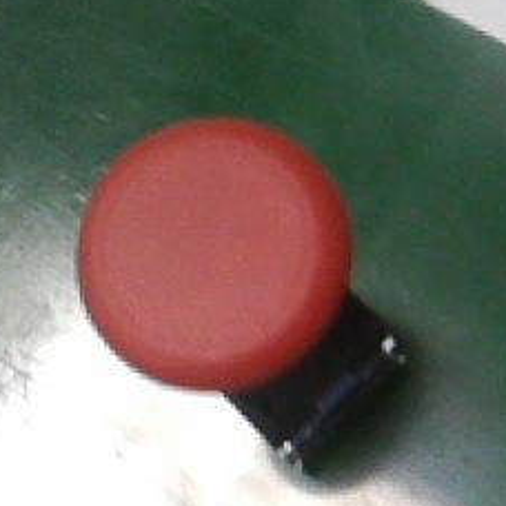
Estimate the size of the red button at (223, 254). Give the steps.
Real size: about 3.6 cm
Edge pixels: (80, 236), (348, 270)
Size in pixels = sqrt((348 - 80)^2 + (270 - 236)^2) = 270 px
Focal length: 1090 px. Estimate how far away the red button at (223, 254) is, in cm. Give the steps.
Distance from the camera = focal length * real size / size in pixels = 1090 * 3.6 / 270 = 14.5 cm
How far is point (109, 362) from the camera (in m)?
0.222
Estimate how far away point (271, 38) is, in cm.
23.3
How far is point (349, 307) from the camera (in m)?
0.198
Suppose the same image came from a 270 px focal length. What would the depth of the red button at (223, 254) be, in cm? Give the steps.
Distance from the camera = focal length * real size / size in pixels = 270 * 3.6 / 270 = 3.6 cm
